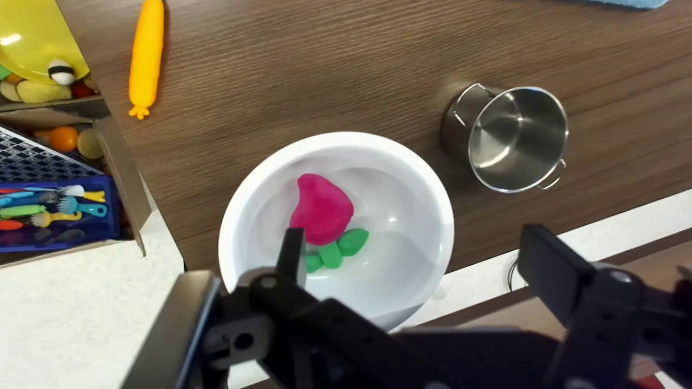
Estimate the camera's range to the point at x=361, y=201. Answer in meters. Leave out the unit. 0.398
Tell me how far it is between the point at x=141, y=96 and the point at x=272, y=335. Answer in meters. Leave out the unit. 0.289
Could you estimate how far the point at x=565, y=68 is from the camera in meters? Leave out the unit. 0.399
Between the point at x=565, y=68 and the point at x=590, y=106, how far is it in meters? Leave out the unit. 0.053
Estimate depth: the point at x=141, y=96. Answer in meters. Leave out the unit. 0.326
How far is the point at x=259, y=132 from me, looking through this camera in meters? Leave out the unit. 0.366
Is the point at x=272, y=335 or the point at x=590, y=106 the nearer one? point at x=272, y=335
